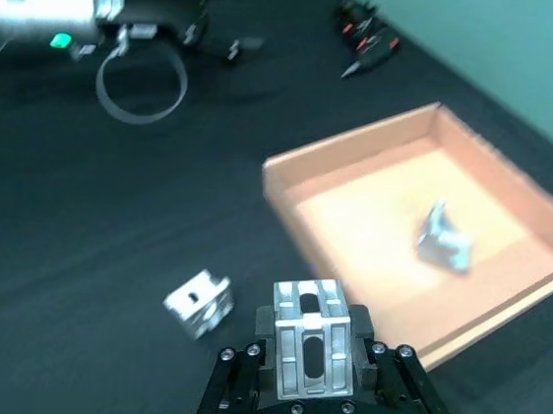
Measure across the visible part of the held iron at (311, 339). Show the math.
True size: about 2.9 cm
Opposite edges: (275, 341), (350, 337)
Apparent size = sqrt((350 - 275)^2 + (341 - 337)^2) = 75 px
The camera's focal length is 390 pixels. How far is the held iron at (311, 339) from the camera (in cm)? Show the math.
Distance from the camera = focal length * true size / apparent size = 390 * 2.9 / 75 = 15.1 cm
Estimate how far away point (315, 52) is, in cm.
53.3
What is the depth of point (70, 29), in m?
0.340
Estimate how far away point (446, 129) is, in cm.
39.9
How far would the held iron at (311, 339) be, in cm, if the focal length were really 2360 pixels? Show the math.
Distance from the camera = focal length * true size / apparent size = 2360 * 2.9 / 75 = 91.3 cm
